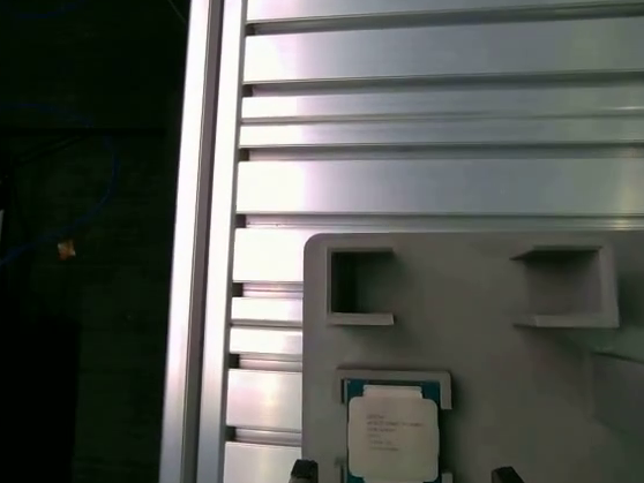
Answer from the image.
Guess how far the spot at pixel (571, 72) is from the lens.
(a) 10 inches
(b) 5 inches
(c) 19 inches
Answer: (a)
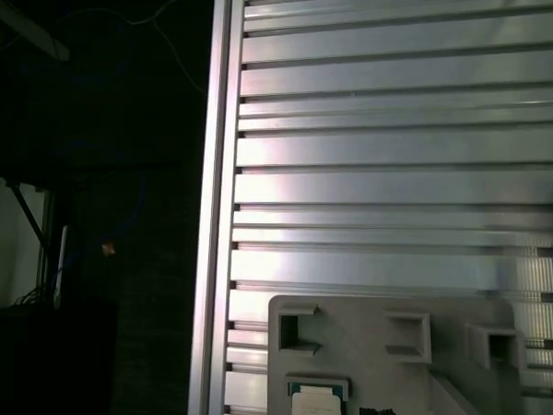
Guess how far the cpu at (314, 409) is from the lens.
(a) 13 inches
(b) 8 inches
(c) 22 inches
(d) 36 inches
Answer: (a)
